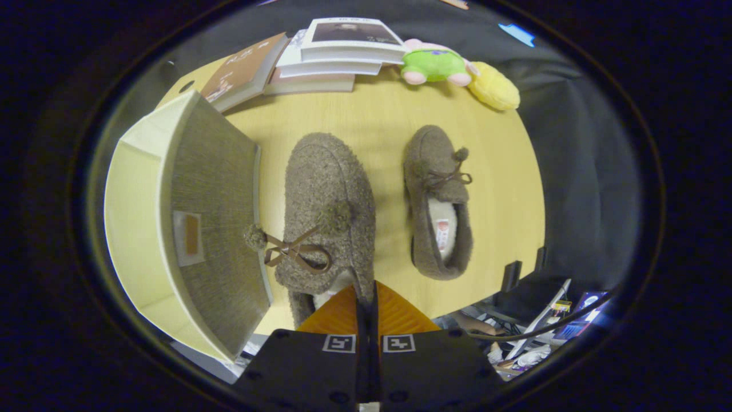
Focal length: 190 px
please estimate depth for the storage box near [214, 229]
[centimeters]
12.0 cm.

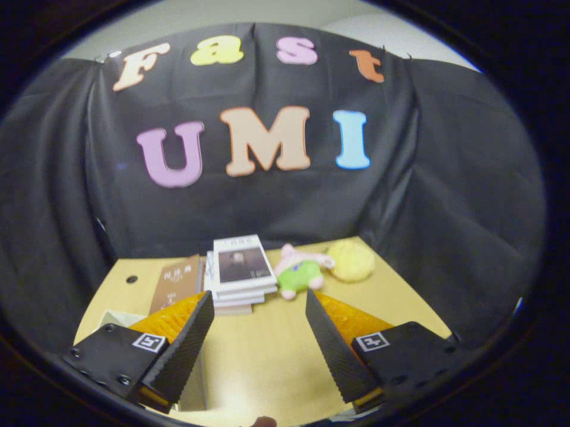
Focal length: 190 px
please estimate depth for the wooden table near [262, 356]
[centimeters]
33.5 cm.

